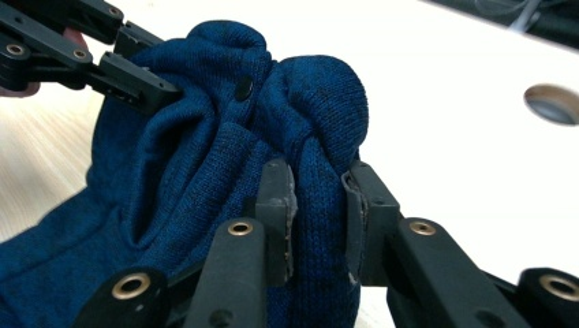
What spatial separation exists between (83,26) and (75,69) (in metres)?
0.049

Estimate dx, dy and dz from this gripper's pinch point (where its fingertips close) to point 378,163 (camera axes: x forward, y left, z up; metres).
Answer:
(0.116, -0.060, 0.007)

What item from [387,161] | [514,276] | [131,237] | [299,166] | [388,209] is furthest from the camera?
[387,161]

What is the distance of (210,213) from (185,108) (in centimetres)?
5.1

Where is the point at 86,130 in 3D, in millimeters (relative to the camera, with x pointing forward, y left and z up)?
(263, 180, 30)

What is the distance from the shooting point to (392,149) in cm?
23.5

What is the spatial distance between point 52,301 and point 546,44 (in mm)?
465

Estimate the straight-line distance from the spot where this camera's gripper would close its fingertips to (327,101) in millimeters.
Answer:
32

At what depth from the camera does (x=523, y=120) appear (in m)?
0.246

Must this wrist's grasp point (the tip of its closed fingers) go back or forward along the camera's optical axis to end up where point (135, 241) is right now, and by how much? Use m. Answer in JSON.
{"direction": "forward", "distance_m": 0.040}

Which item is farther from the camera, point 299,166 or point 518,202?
point 518,202

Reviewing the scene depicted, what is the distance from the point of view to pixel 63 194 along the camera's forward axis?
0.226 meters

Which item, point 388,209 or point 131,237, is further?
point 131,237

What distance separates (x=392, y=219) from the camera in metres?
0.073

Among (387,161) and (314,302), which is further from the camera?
(387,161)

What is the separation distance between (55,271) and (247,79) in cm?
16.3

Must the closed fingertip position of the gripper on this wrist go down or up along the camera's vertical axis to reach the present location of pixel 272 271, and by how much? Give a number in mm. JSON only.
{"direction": "down", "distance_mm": 21}

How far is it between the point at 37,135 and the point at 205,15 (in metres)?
0.223

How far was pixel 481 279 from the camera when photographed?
0.174 ft

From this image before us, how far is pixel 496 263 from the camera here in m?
0.183

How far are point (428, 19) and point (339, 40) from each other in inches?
4.35

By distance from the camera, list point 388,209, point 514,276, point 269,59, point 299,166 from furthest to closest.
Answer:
point 514,276 > point 269,59 > point 299,166 > point 388,209

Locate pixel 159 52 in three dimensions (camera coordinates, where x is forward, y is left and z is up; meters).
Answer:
(0.155, 0.068, 0.058)

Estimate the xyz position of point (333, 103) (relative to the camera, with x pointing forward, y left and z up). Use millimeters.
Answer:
(95, -14, 19)

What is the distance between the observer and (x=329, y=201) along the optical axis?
0.088 m

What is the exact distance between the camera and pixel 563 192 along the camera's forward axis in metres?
0.208

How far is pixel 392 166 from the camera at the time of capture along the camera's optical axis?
0.743 ft
